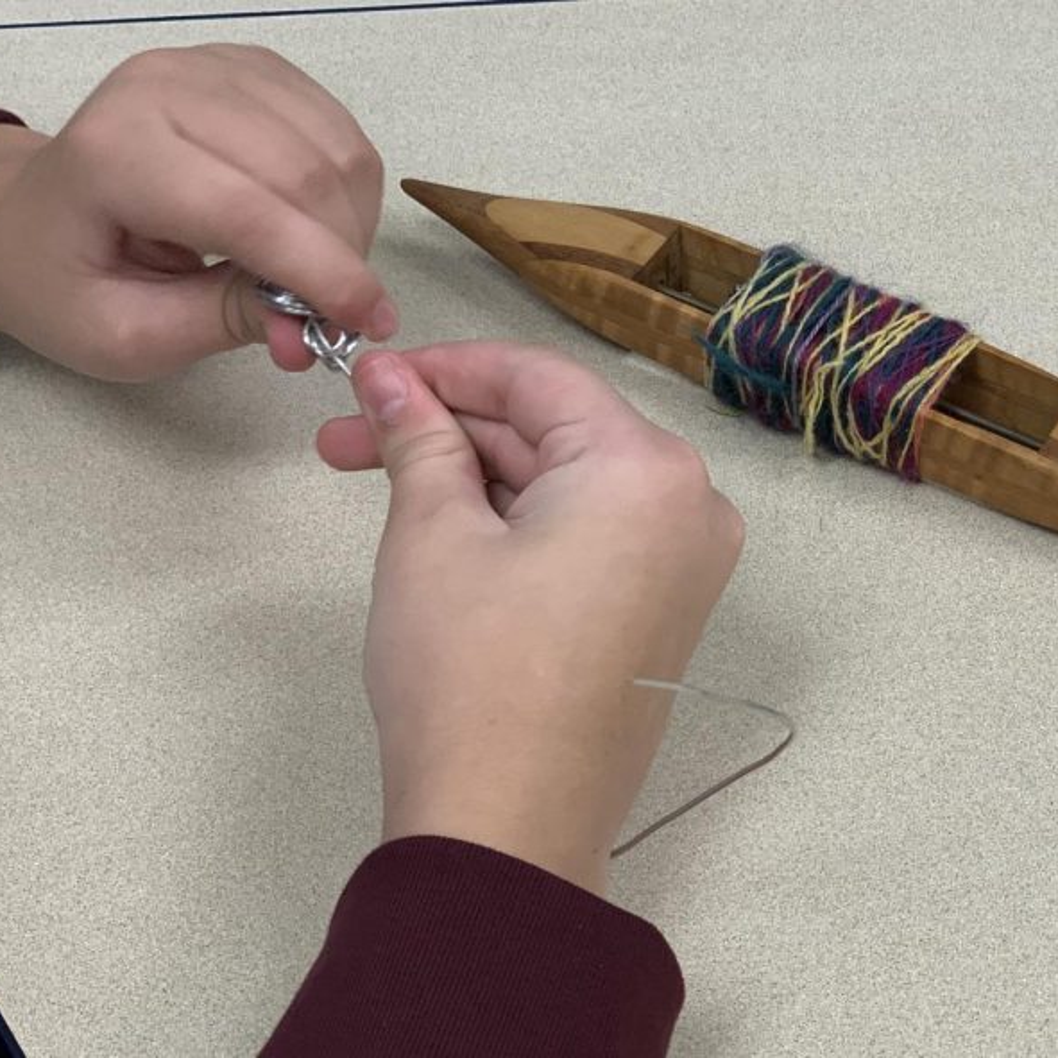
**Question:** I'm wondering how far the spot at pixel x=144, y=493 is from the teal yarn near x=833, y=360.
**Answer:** 22.4 centimetres

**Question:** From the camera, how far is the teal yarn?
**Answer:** 71.6 centimetres

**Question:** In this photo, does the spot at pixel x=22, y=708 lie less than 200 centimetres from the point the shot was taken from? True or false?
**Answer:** true

